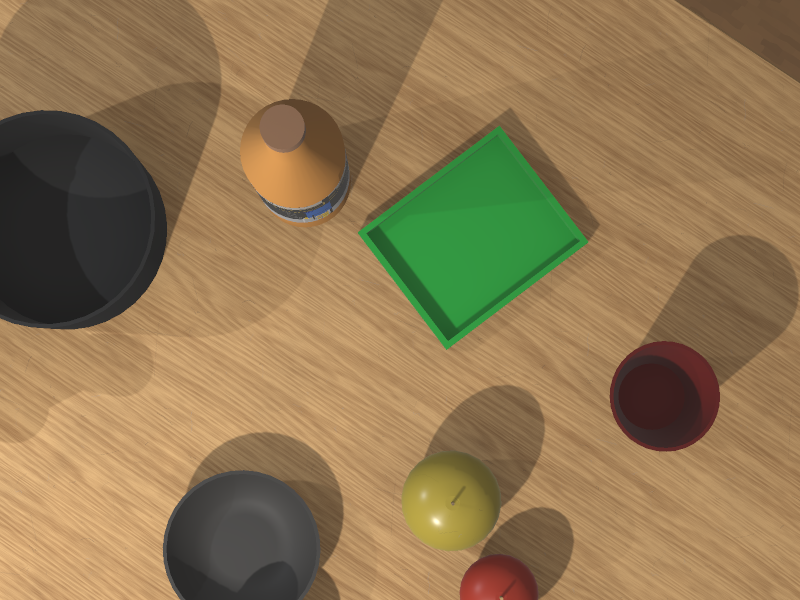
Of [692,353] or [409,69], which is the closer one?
[692,353]

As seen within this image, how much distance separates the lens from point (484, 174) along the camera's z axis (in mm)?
1507

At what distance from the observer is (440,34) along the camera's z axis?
1517 millimetres

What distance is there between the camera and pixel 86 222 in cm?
150.4

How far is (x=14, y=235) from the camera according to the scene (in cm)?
150.3

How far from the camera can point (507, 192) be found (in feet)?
4.942

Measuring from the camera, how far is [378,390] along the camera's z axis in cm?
150.0

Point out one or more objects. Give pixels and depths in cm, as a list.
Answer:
- bottle (296, 162): 127.3 cm
- tray (473, 237): 150.4 cm

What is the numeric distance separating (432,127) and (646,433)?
307 millimetres

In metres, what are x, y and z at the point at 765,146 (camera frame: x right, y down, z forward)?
(0.304, -0.128, 1.512)

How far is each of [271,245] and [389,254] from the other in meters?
0.098

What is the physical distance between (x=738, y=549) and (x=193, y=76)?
23.47 inches

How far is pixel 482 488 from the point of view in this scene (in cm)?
142.9

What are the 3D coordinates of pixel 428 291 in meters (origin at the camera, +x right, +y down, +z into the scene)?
(0.024, -0.007, 1.502)

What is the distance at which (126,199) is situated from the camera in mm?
1505

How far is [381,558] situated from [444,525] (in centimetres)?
9.2
